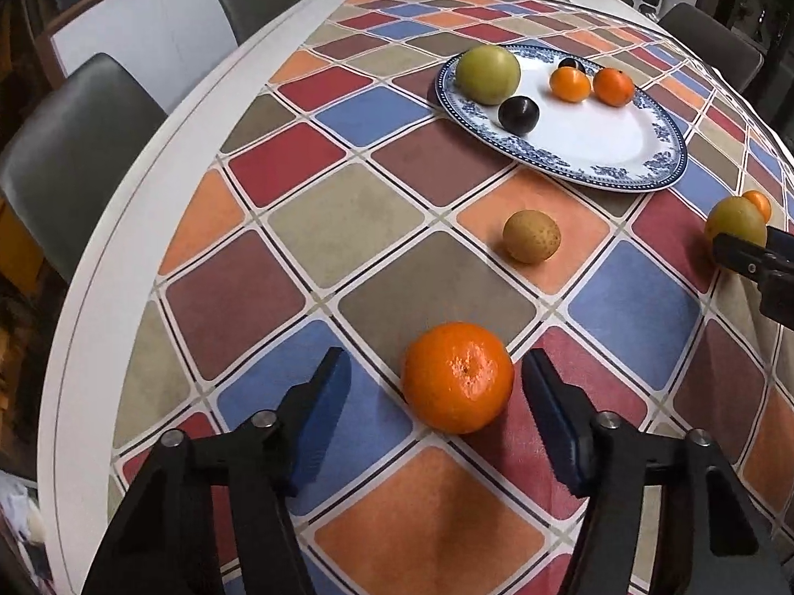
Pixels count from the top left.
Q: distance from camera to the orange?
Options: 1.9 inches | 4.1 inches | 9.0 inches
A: 4.1 inches
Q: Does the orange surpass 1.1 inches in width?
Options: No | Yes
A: Yes
